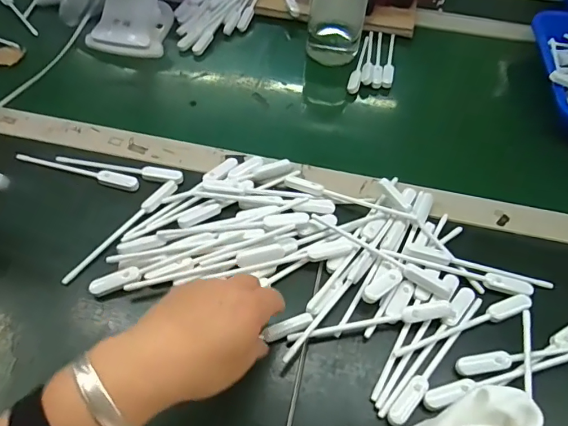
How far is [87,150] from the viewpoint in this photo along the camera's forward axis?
51.3 centimetres

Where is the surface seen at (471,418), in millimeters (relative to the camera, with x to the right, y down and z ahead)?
(110, 121, 264)

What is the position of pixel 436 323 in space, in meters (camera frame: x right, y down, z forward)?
(0.135, 0.097, 0.397)

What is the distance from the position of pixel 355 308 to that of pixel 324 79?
1.322ft

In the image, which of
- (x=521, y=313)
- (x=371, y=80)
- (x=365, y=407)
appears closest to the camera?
(x=365, y=407)

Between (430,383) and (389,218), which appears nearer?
(430,383)

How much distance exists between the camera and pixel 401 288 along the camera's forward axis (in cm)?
41.1

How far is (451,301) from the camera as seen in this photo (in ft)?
1.338

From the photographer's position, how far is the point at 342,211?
47.0cm

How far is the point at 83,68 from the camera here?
0.676 metres

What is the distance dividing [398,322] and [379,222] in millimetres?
102

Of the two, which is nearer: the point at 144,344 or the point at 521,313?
the point at 144,344

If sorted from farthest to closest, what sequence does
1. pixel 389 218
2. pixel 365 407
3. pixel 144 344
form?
1. pixel 389 218
2. pixel 365 407
3. pixel 144 344

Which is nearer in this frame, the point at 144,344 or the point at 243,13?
the point at 144,344

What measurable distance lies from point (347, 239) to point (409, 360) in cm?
12.4

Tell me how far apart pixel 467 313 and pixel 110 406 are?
30.6 centimetres

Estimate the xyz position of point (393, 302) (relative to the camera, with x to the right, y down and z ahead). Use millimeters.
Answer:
(97, 80, 402)

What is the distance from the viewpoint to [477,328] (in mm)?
395

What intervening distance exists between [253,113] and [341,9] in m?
0.187

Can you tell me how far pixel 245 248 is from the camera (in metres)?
0.418

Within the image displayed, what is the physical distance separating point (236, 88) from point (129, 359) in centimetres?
42.3

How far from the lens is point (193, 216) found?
0.457m

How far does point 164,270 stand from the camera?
0.410 metres
